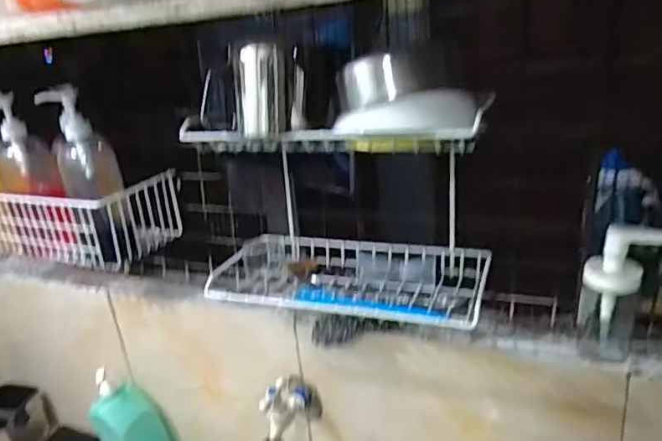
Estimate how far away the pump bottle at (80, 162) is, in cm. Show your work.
Endpoints: (62, 83), (122, 259)
Actual span: about 28.3 cm
Span in the image = sqrt((122 - 62)^2 + (259 - 83)^2) = 186 px
Focal length: about 530 px
Distance = focal length * actual span / span in the image = 530 * 28.3 / 186 = 80.6 cm
